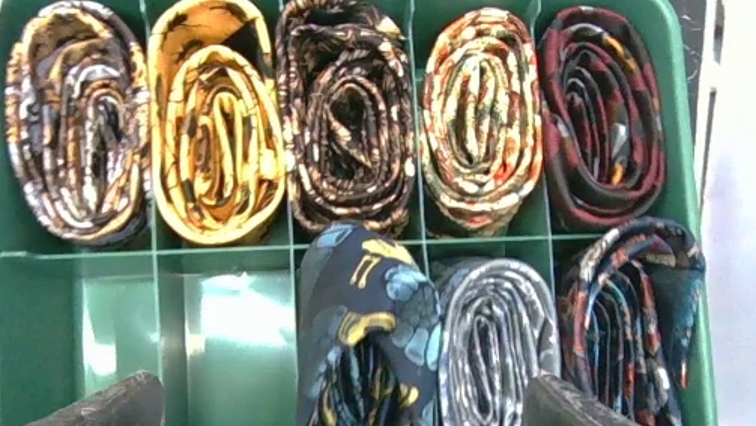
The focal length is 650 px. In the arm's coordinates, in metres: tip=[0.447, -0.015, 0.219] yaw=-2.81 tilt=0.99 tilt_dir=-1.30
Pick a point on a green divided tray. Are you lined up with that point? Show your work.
Green divided tray: at (175, 310)
Where the gripper would land if lowered vertically: (326, 387)
Offset right in the image ≈ -0.073 m
Offset up in the image ≈ 0.038 m
Image right, in the arm's axes = (cos(yaw), sin(yaw)) = (cos(-2.81), sin(-2.81)) = (-0.946, -0.326)
Image up, in the arm's axes = (-sin(yaw), cos(yaw)) = (0.326, -0.946)
Move = offset right × image right + offset up × image up = -0.073 × (-0.946, -0.326) + 0.038 × (0.326, -0.946) = (0.081, -0.012) m
New position = tip + move = (0.447, -0.015) + (0.081, -0.012) = (0.528, -0.027) m
Length of the move = √(0.081² + (-0.012)²) = 0.082 m
Lined up (within 0.02 m)? 0.082 ≥ 0.02, so no
